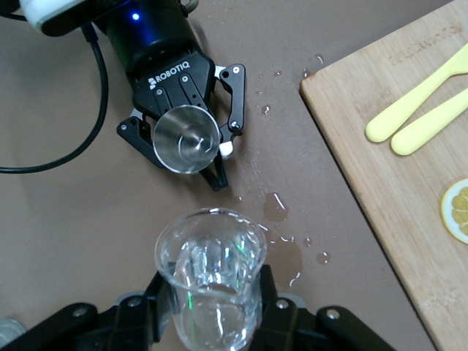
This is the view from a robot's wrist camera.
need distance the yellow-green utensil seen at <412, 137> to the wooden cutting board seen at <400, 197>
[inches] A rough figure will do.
Going straight from the yellow-green utensil seen at <412, 137> to the wooden cutting board seen at <400, 197> covers 2 inches.
